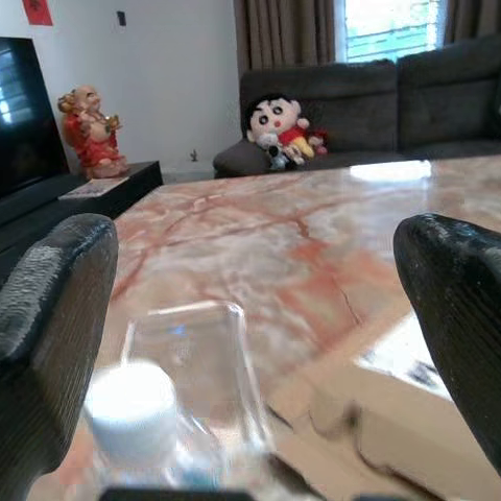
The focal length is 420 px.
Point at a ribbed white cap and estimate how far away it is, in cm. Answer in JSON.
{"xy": [132, 397], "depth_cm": 13.0}
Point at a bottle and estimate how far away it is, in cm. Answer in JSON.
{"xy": [149, 444], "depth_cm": 13.5}
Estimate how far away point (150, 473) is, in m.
0.139
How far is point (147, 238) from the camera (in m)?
0.664
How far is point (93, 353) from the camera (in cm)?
8.4
